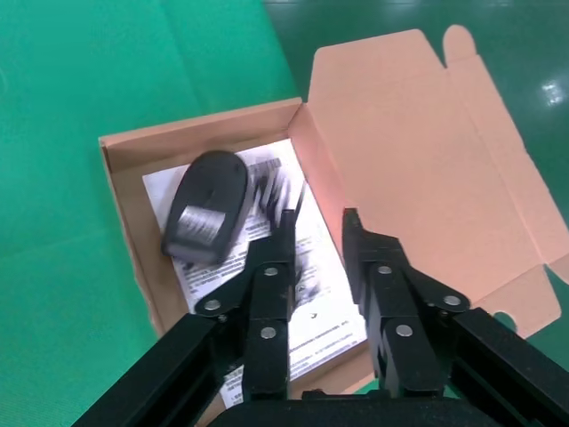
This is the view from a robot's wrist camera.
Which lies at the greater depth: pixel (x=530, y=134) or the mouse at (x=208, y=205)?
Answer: pixel (x=530, y=134)
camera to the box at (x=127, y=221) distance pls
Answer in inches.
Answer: 13
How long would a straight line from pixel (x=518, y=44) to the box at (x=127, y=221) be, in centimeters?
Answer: 60
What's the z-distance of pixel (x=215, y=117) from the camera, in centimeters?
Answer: 33
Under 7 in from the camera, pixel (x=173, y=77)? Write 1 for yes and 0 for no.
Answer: 0
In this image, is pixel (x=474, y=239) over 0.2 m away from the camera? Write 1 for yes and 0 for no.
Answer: 1
